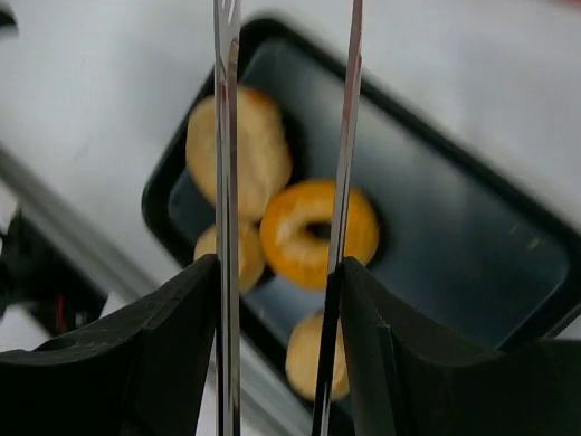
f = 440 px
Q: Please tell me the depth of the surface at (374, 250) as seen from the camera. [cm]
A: Its depth is about 33.8 cm.
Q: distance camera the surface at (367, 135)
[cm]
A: Around 35.3 cm.
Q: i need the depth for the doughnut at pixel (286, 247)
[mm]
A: Estimated at 352 mm.
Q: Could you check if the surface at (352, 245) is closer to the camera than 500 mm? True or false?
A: true
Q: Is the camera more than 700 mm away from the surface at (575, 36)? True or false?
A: false
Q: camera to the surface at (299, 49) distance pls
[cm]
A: It's 37.8 cm away.
